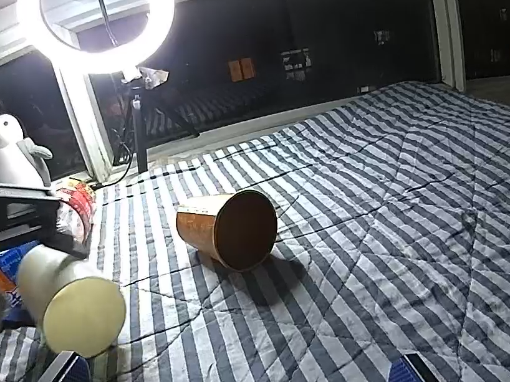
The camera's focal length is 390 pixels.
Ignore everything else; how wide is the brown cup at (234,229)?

91 mm

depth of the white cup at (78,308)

273 mm

